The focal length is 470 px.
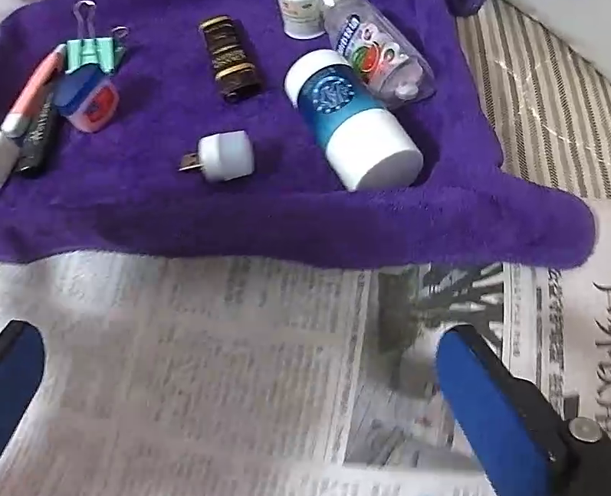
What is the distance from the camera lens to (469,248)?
0.631ft

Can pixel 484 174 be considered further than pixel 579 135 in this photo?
No

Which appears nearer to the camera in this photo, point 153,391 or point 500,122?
point 153,391

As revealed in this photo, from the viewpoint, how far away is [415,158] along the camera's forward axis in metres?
0.195

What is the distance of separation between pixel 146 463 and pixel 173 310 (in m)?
0.073

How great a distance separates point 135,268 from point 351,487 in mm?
146

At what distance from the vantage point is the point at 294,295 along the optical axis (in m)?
0.209

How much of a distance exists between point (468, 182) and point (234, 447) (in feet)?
0.465

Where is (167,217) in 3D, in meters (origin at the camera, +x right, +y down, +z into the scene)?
(-0.058, -0.013, 0.193)

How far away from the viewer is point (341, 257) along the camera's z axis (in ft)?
0.671

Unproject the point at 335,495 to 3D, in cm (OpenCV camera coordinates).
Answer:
(1.4, 9.8, 16.8)

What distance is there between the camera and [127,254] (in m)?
0.230

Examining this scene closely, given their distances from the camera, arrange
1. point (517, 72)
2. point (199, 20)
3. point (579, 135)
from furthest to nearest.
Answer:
1. point (199, 20)
2. point (517, 72)
3. point (579, 135)

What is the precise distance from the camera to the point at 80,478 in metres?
0.179

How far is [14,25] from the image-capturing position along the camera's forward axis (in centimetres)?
30.2

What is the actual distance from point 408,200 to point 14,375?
146mm

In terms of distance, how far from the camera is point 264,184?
0.231m

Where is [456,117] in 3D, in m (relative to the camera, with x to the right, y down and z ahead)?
(0.070, -0.057, 0.201)

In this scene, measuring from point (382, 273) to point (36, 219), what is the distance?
0.169 meters

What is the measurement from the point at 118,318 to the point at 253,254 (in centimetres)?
7.4

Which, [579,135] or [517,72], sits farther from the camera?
[517,72]

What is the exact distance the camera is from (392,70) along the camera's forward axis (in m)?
0.213

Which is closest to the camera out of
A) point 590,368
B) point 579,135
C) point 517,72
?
point 590,368
